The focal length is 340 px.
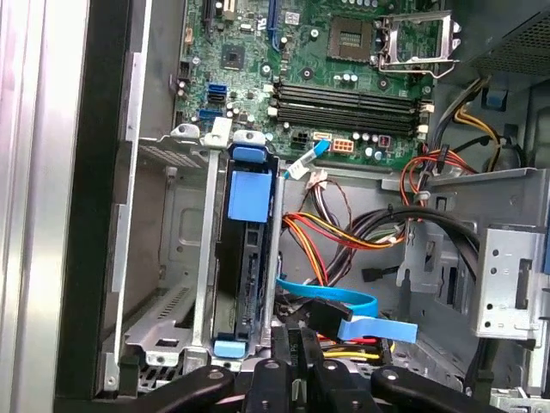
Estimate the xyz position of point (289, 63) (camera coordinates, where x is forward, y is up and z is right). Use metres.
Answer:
(0.323, 0.141, 0.013)

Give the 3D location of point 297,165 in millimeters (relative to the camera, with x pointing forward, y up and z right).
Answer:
(276, 37, 18)

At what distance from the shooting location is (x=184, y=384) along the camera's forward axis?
0.099 meters

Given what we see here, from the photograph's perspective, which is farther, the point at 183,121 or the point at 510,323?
the point at 183,121

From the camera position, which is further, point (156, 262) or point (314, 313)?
point (156, 262)

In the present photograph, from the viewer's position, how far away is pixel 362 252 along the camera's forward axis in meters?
0.346

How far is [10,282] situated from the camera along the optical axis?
331mm

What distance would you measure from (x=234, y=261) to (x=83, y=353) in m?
0.086

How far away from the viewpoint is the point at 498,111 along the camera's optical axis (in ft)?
1.133

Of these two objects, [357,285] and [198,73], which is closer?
[198,73]

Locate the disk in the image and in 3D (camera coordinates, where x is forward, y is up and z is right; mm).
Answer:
(250,268), at (190, -32, -14)

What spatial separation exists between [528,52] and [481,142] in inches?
3.68

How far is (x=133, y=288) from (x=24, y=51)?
26.8 cm

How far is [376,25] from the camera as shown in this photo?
12.86 inches

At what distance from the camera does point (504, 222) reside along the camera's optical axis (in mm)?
220

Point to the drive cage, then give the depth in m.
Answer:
(198, 285), 0.187 m

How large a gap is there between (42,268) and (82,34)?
0.233 metres

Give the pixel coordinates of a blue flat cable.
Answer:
[365,305]

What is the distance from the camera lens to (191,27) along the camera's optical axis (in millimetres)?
316

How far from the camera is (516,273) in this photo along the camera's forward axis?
0.188 meters
